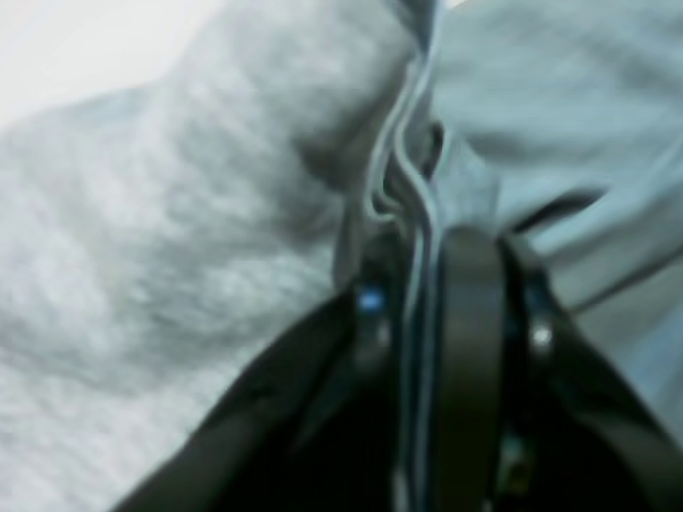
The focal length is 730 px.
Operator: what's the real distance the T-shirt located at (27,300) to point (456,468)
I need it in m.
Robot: They're about 0.166 m apart.
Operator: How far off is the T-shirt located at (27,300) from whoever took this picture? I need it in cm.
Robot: About 22.4 cm from the camera.
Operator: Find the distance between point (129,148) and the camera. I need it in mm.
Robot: 226 mm from the camera.
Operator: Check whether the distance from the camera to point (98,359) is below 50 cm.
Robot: Yes
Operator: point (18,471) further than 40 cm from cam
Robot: No
